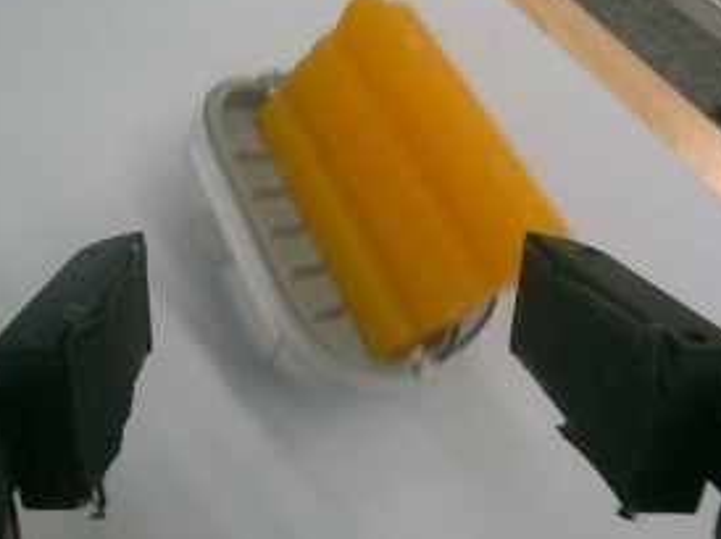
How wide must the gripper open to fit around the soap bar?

Maybe 2.7 inches.

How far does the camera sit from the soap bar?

I'd estimate 7.1 inches.

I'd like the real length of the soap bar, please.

Estimated 4.1 inches.

